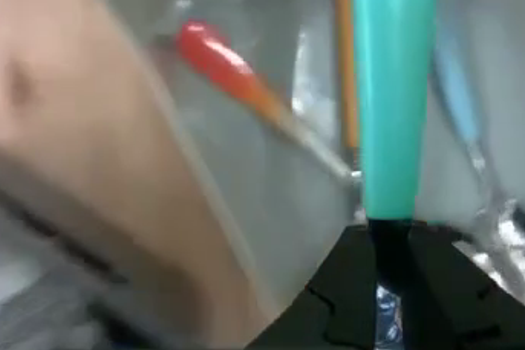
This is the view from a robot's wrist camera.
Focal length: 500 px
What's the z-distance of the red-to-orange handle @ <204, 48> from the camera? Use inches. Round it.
That's 7 in.
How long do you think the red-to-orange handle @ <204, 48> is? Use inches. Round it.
About 2 in, I think.
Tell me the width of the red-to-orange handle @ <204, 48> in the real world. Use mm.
It measures about 15 mm.
